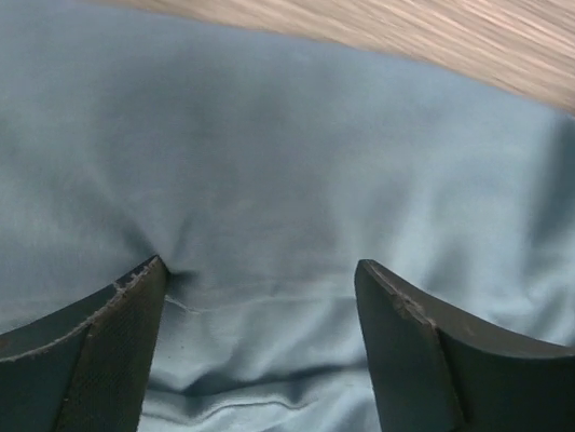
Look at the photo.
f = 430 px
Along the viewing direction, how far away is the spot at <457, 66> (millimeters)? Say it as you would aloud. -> One hundred fifty-eight millimetres.
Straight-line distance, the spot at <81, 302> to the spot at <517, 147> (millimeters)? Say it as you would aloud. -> One hundred seventy-four millimetres.
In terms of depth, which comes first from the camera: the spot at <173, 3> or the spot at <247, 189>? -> The spot at <173, 3>.
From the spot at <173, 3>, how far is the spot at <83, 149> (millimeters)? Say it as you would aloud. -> Fifty-two millimetres.
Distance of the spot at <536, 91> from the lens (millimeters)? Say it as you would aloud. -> One hundred seventy-two millimetres.
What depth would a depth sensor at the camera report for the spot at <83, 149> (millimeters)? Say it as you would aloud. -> One hundred twenty-eight millimetres.
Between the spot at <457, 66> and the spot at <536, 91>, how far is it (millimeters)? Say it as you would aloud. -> Forty millimetres.
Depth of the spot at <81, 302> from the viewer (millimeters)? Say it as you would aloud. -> One hundred two millimetres.
